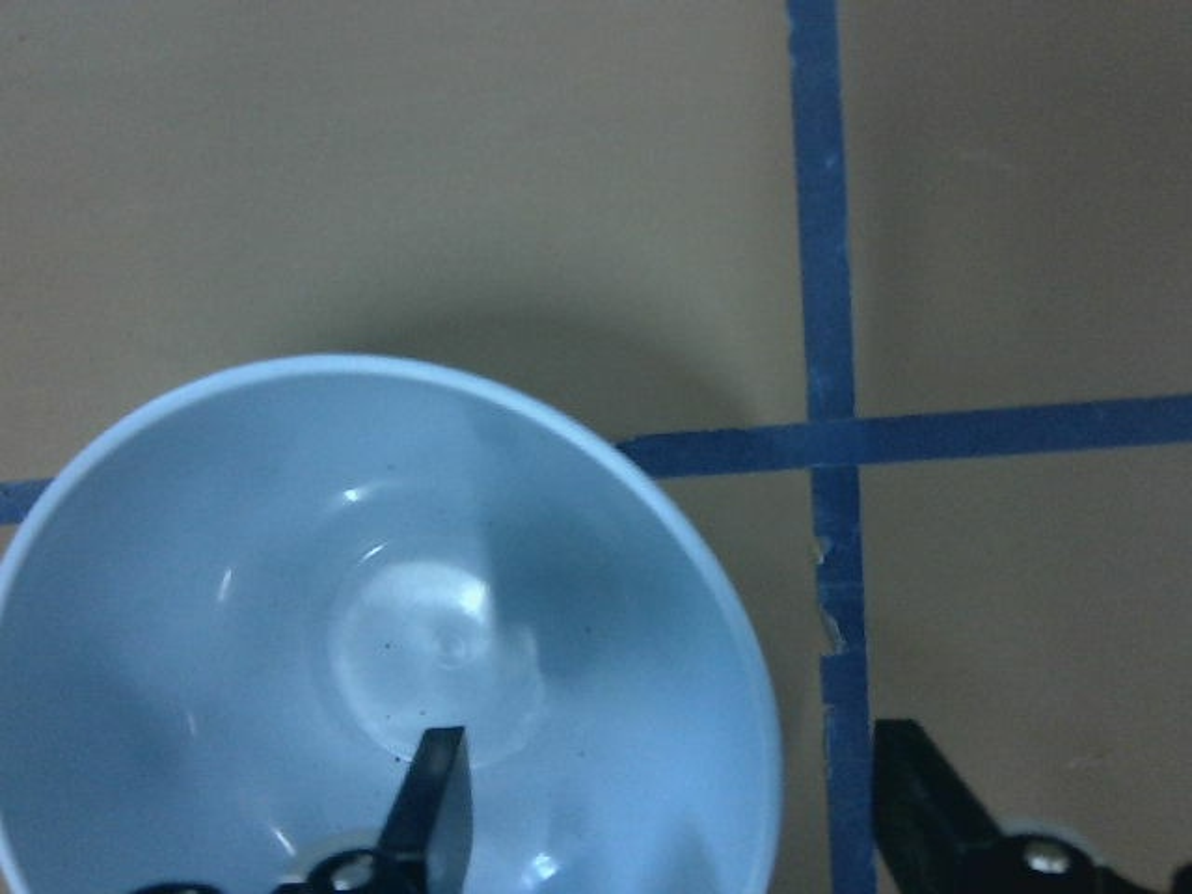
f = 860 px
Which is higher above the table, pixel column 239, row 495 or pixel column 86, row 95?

Pixel column 239, row 495.

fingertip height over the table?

About 1.2 inches.

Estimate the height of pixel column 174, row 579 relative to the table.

About 1.2 inches.

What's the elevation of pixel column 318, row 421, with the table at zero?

About 1.6 inches.

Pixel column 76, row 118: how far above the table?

About 0.0 inches.

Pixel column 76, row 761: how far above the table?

About 1.7 inches.

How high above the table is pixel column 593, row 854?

About 0.7 inches.

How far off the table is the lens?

About 7.2 inches.

